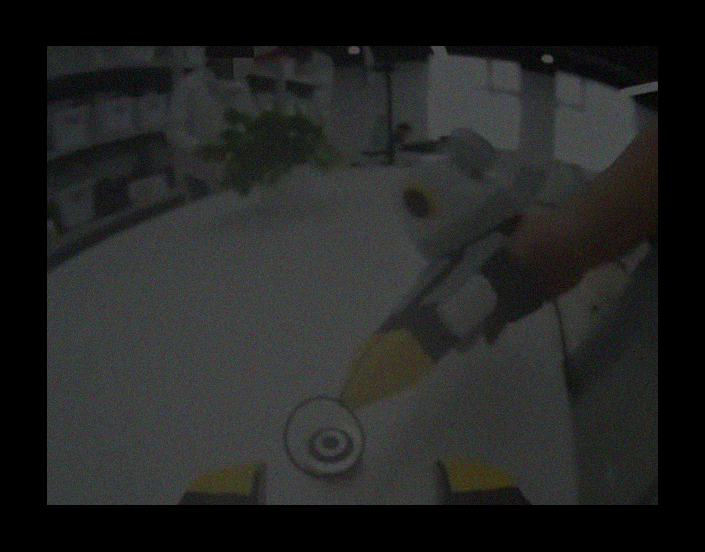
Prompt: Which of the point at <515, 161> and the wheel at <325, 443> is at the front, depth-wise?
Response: the wheel at <325, 443>

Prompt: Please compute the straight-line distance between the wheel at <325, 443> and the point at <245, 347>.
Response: 15.9 centimetres

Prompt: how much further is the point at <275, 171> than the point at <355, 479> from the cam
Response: 54.7 centimetres

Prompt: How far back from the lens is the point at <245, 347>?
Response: 30.7 centimetres

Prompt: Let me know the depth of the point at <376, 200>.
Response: 89.9 centimetres

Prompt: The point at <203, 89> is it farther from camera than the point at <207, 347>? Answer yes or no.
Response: yes

